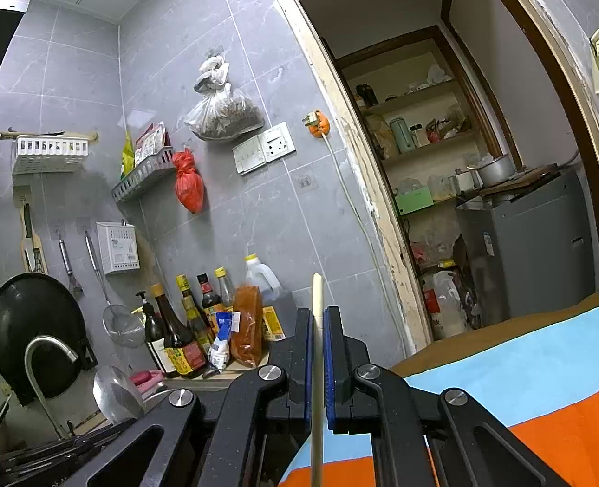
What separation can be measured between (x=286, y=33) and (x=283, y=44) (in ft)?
0.13

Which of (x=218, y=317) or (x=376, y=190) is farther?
(x=218, y=317)

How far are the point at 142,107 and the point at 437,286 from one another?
1688 mm

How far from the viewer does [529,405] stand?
0.19m

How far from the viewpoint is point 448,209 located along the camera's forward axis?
1743 mm

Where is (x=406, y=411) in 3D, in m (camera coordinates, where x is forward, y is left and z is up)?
(0.059, -0.026, -0.042)

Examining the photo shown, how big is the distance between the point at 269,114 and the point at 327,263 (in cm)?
42.4

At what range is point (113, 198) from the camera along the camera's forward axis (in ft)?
2.72

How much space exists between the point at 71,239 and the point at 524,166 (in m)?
2.16

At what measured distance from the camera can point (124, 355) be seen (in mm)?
690

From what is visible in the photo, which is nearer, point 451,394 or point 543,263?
point 451,394

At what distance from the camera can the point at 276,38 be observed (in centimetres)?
66.2

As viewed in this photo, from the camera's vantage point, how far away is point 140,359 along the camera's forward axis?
0.73 meters

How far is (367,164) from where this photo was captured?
2.177ft

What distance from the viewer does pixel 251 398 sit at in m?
0.07

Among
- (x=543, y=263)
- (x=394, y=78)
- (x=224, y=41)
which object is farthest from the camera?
(x=394, y=78)

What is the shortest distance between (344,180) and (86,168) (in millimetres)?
839

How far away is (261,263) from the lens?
0.72 meters

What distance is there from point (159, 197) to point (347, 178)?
63.3 centimetres

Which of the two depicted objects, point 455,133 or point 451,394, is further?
point 455,133

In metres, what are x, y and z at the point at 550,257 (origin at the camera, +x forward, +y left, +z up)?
(0.777, -0.958, -0.057)

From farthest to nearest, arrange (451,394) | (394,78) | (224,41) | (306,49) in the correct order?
(394,78) → (224,41) → (306,49) → (451,394)

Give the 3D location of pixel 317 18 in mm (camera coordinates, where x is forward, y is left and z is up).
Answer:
(1421, -100, 1458)
